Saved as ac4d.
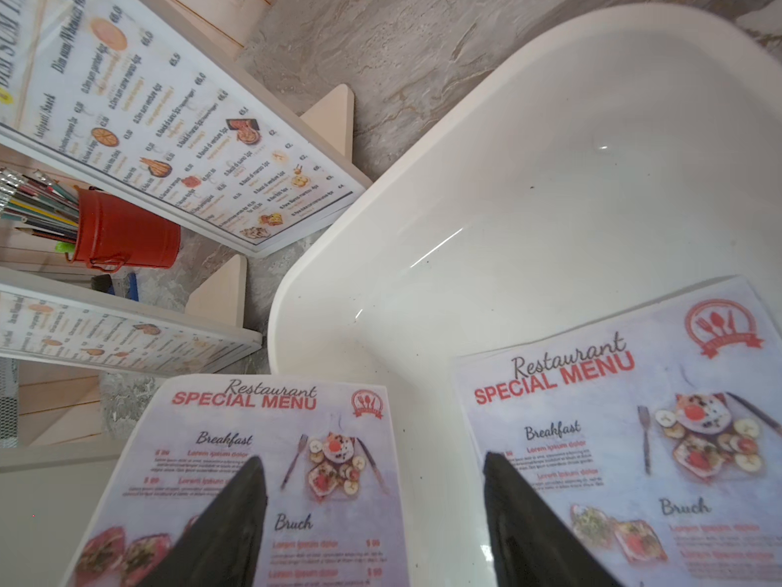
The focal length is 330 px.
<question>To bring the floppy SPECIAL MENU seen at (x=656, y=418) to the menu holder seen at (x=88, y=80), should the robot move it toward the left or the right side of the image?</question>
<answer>Left</answer>
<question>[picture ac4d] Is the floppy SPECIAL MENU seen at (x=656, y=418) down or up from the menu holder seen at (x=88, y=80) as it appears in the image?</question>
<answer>Down</answer>
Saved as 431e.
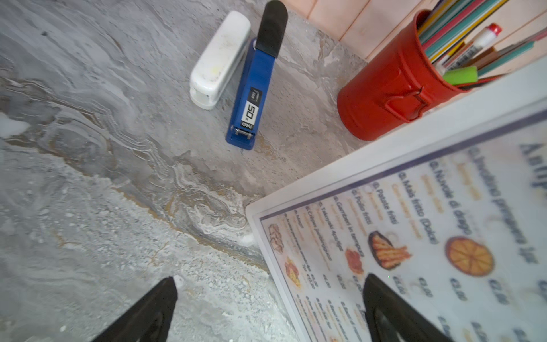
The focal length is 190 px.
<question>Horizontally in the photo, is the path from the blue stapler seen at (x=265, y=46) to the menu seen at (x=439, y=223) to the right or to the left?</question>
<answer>Right</answer>
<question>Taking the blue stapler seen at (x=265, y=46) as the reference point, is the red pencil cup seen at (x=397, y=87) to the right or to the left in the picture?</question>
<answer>Right</answer>
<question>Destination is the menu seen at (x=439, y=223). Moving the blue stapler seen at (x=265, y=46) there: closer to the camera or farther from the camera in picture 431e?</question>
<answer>Closer</answer>
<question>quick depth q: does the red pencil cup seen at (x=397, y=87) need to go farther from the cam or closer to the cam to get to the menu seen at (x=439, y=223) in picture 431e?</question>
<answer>Closer</answer>
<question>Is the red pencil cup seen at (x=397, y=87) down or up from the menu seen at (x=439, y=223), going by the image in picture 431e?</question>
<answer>Up</answer>
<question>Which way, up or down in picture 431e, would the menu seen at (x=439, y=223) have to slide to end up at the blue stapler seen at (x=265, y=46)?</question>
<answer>Up</answer>
